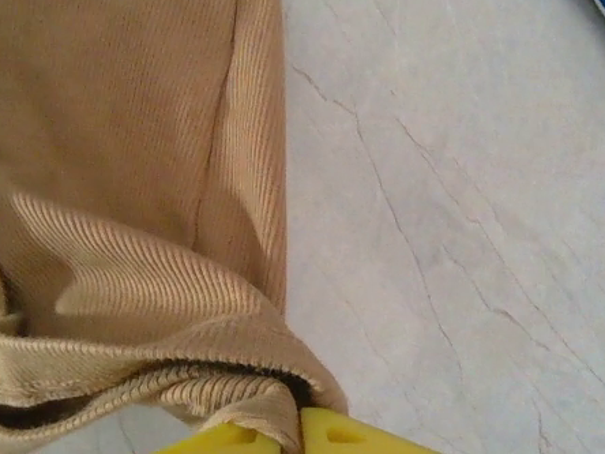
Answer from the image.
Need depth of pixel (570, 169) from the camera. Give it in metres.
Depth: 0.218 m.
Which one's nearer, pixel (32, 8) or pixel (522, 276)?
Closer: pixel (32, 8)
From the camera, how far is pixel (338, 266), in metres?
0.192 m.
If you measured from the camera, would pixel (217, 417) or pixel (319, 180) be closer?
It's pixel (217, 417).
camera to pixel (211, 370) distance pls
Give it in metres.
Around 0.093 m.
